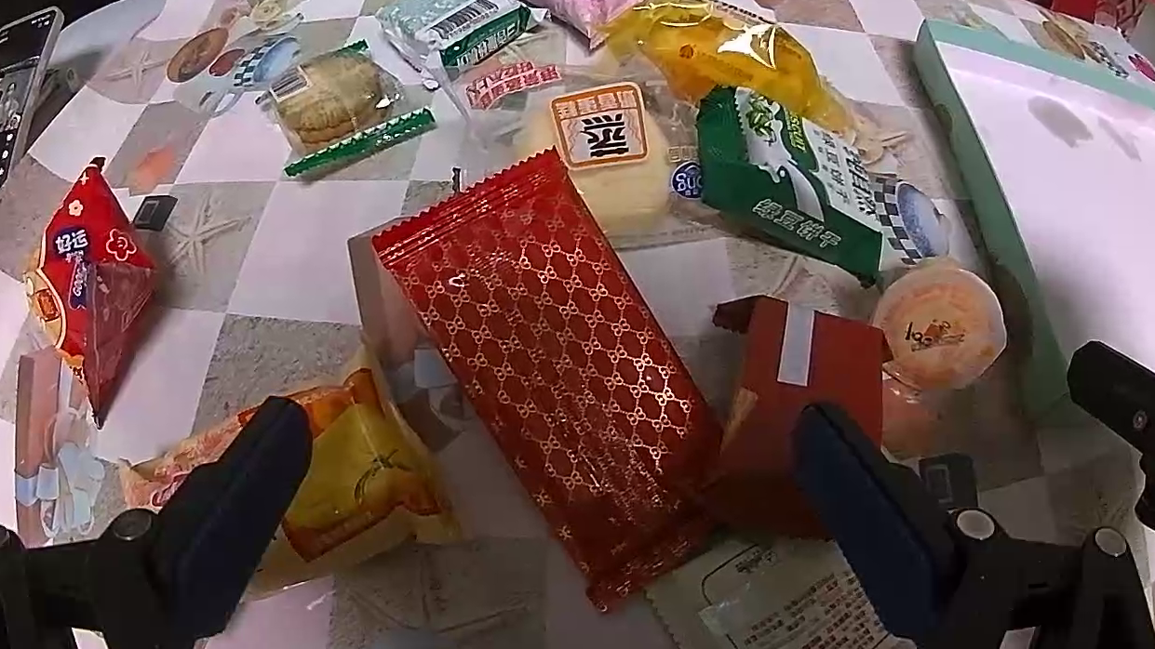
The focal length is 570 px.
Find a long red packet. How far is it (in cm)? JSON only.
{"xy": [543, 345], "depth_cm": 15.0}
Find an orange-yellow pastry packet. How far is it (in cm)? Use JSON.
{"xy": [357, 473], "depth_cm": 12.7}
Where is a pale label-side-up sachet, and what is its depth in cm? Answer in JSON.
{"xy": [785, 634], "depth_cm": 12.2}
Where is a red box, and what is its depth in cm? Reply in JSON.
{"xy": [803, 380], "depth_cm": 13.6}
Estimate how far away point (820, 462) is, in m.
0.091
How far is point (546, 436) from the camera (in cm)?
14.3
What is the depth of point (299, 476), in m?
0.097
